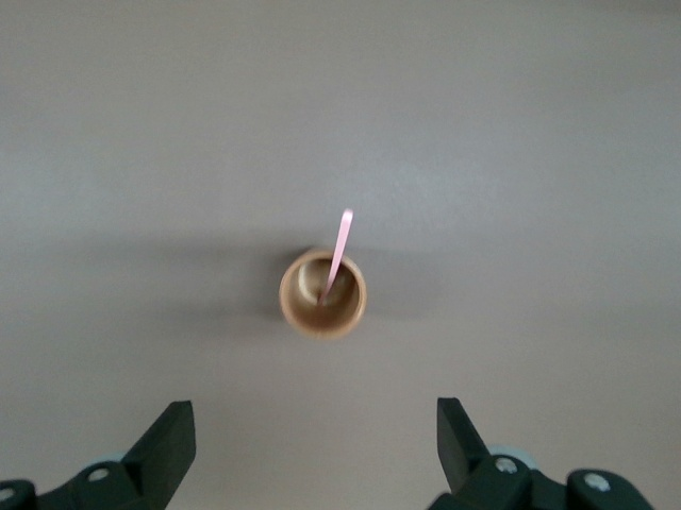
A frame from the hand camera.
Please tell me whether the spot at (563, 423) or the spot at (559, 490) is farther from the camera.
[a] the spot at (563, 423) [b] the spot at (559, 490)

a

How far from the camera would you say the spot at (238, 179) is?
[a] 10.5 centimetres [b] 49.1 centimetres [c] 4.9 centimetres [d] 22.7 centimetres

b

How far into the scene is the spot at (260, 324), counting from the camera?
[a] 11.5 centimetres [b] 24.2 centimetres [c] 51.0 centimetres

c

